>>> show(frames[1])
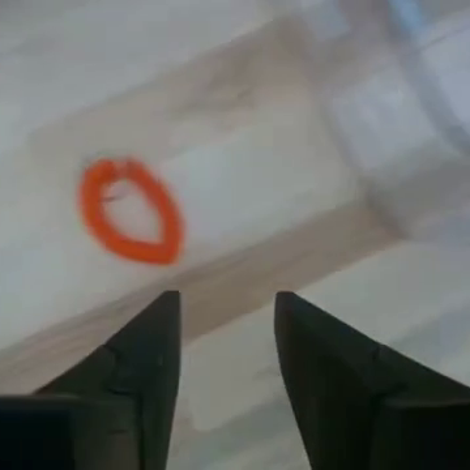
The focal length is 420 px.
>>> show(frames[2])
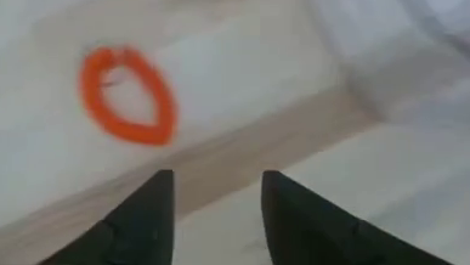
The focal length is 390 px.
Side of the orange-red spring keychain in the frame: left.
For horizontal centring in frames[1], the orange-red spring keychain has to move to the right.
